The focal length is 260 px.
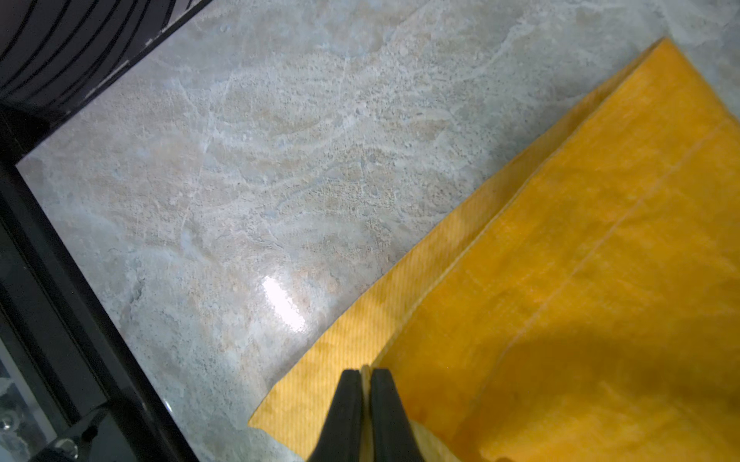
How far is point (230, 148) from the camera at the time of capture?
15.9 centimetres

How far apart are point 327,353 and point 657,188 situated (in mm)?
194

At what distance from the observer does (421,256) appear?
0.481 feet

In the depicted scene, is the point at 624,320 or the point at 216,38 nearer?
the point at 624,320

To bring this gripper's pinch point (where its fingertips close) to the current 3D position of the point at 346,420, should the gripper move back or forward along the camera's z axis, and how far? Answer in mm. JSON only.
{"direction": "back", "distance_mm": 27}

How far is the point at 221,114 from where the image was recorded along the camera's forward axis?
0.160 m

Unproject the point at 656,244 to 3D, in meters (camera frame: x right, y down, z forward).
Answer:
(0.145, 0.006, 0.129)

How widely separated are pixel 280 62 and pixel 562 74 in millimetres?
166

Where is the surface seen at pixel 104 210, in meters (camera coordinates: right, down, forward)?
(-0.166, -0.013, 0.163)

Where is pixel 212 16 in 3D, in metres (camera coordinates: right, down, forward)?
(-0.096, -0.127, 0.162)

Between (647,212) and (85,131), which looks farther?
(85,131)

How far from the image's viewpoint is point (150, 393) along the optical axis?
0.520 ft

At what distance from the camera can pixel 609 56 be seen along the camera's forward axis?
14.6cm

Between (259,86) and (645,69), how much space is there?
21.5cm

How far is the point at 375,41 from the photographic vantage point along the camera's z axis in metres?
0.155

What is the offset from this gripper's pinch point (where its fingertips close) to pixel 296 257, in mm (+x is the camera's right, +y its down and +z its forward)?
(-42, -36, 60)

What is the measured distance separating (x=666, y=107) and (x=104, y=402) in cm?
35.7

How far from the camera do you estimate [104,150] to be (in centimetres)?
16.5

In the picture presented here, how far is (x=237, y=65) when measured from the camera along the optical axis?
6.31 inches

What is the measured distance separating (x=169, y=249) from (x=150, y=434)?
10.4cm

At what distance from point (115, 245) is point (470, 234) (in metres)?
0.216

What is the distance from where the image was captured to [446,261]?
0.477 feet

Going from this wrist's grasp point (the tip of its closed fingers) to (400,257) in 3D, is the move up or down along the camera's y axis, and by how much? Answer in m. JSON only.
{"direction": "up", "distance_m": 0.037}

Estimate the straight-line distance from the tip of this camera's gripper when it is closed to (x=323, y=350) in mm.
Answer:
60

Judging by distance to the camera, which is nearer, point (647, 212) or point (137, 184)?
point (647, 212)
